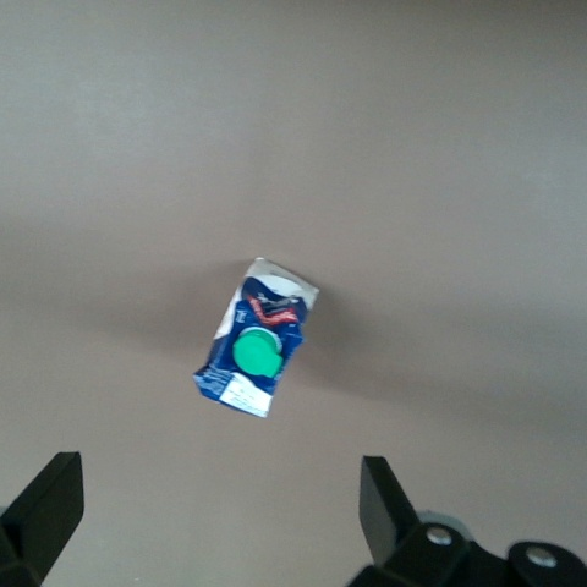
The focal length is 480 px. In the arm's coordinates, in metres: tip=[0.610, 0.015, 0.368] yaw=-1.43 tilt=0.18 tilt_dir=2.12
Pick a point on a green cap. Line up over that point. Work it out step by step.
Green cap: at (256, 349)
Going straight down, the gripper lands at: (283, 328)
Offset right in the image ≈ -0.018 m
Offset up in the image ≈ -0.011 m
Image right, in the arm's axes = (cos(yaw), sin(yaw)) = (cos(-1.43), sin(-1.43)) = (0.140, -0.990)
Image up, in the arm's axes = (-sin(yaw), cos(yaw)) = (0.990, 0.140)
Move = offset right × image right + offset up × image up = -0.018 × (0.140, -0.990) + (-0.011) × (0.990, 0.140) = (-0.013, 0.016) m
Goal = tip + move = (0.610, 0.015) + (-0.013, 0.016) = (0.597, 0.031) m
Distance to move = √((-0.013)² + 0.016²) = 0.021 m
Lined up before the move (within 0.02 m)? 0.021 ≥ 0.02, so no
